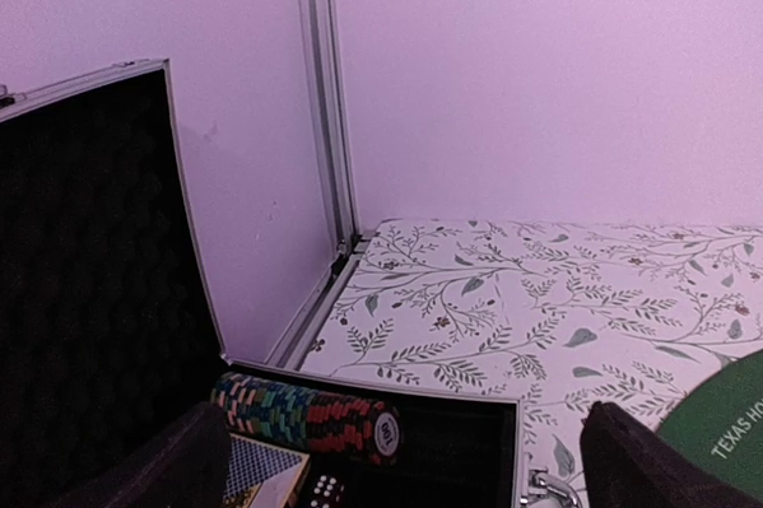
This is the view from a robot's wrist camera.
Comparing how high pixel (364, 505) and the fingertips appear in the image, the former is lower.
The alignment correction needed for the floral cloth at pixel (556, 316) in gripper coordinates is 13.0 cm right and 14.4 cm down.
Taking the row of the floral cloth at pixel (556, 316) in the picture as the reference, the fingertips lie below it.
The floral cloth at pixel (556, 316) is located 29.1 cm from the end effector's fingertips.
